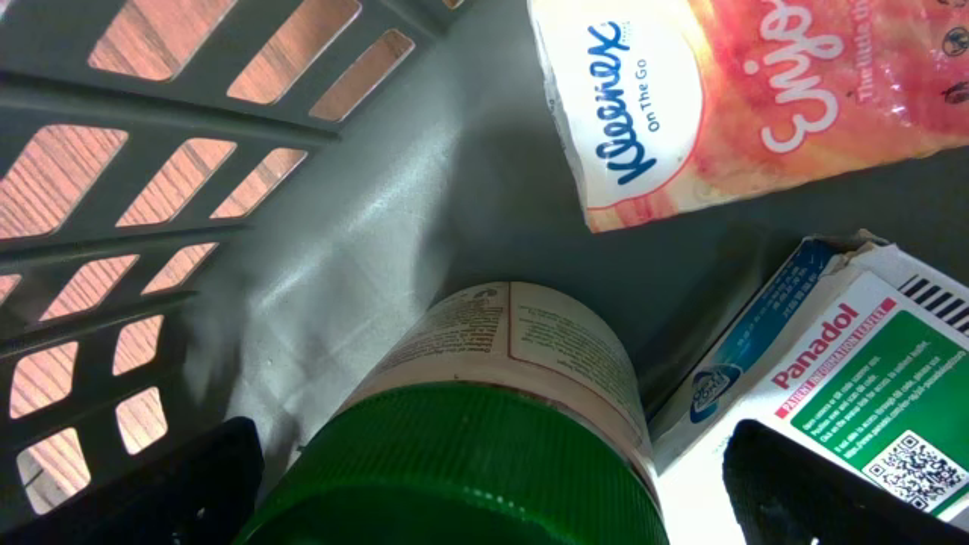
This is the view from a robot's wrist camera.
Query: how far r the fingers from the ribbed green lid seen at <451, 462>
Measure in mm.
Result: Approx. 34 mm
